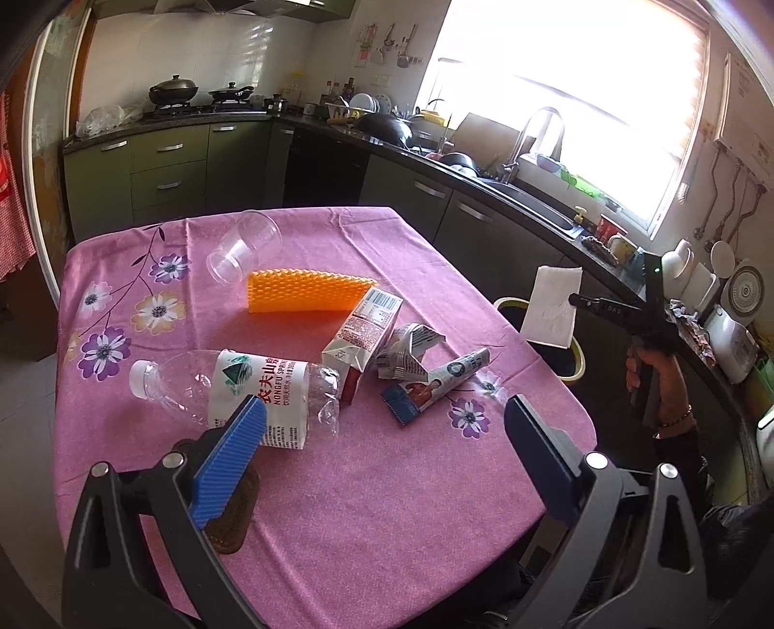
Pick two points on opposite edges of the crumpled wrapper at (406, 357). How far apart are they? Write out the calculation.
Actual size ≈ 6.3 cm
Edges: (397, 379), (421, 323)
Apparent size = √((421 − 397)² + (379 − 323)²) = 61 px
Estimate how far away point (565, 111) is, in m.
0.96
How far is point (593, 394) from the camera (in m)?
0.76
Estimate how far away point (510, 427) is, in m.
0.10
